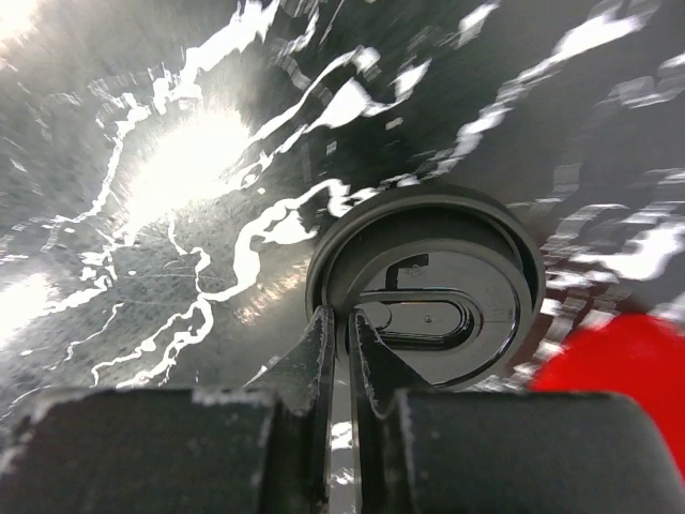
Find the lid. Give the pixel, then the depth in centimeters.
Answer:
(450, 269), 13.7 centimeters

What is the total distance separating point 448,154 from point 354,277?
0.305 feet

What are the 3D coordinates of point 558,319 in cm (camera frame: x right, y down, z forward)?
(12.6, 3.5, 24.9)

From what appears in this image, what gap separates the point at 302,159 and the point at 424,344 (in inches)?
3.78

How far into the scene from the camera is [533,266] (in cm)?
14.7

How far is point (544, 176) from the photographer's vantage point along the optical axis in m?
0.206

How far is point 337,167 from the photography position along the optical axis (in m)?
0.191

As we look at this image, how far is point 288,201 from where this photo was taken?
7.69 inches

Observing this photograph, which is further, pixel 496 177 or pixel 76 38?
pixel 496 177

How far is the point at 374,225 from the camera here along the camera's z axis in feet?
0.461

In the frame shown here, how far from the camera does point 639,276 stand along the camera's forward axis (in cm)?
24.3

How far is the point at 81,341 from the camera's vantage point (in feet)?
0.703

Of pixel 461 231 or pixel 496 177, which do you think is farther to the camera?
pixel 496 177

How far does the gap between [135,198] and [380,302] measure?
12.1 cm

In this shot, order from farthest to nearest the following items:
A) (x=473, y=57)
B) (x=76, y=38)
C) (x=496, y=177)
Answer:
(x=496, y=177), (x=473, y=57), (x=76, y=38)

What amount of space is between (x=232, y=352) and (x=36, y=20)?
16.6 centimetres

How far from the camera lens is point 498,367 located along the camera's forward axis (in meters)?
0.158

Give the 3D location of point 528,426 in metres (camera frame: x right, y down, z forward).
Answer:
(0.014, 0.013, 0.032)
